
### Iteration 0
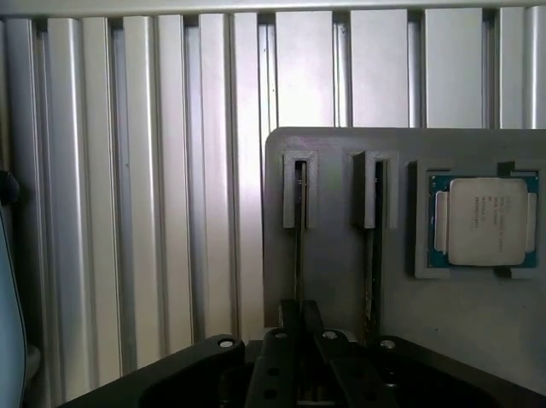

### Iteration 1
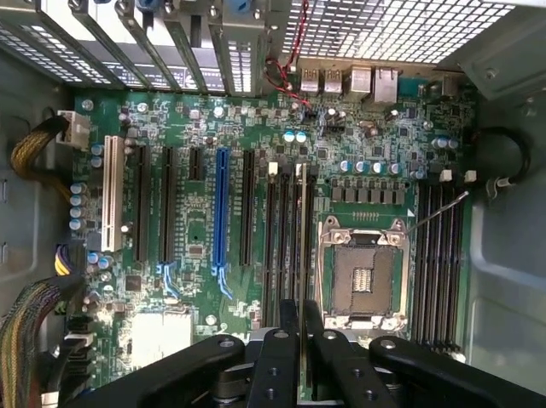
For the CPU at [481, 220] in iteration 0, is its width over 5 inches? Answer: Nope
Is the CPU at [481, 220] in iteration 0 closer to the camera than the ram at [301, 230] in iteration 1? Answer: Yep
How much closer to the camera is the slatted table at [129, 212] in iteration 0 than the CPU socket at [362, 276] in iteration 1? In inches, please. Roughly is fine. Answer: 4 inches
